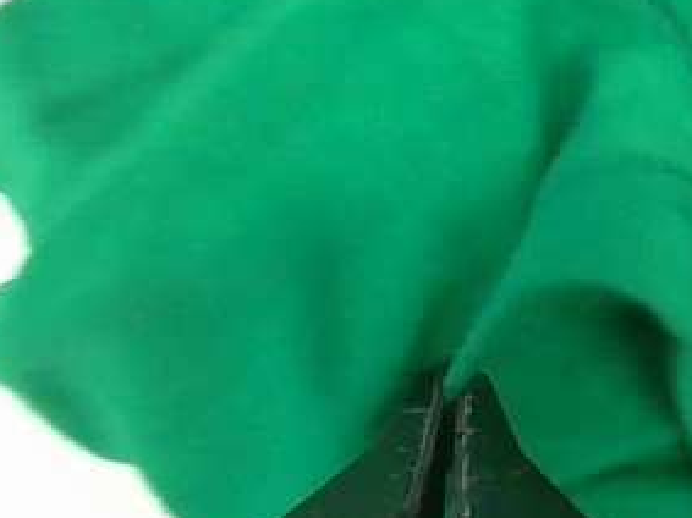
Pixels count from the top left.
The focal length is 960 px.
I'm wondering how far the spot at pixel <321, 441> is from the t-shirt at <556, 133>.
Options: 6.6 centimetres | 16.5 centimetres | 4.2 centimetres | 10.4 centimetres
6.6 centimetres
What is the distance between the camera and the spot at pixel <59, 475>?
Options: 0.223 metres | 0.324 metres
0.223 metres
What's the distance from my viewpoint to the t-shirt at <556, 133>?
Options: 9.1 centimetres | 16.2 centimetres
16.2 centimetres
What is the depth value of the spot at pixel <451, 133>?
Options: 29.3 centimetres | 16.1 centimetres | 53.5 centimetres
16.1 centimetres
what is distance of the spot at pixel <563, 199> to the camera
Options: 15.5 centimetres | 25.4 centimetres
15.5 centimetres
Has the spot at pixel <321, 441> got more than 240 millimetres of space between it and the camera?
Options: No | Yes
No
